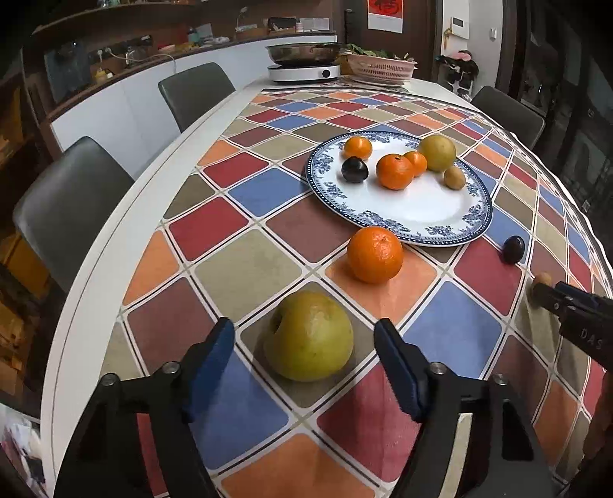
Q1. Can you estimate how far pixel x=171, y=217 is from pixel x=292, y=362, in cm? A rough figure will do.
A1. Roughly 21 cm

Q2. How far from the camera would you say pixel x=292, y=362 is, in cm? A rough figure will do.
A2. Roughly 11 cm

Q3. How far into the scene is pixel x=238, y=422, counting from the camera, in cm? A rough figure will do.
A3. Roughly 11 cm

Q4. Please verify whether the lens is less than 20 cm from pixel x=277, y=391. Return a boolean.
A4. True

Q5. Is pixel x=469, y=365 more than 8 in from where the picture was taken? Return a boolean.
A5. False

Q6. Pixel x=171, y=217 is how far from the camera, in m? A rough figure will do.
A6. Roughly 0.23 m

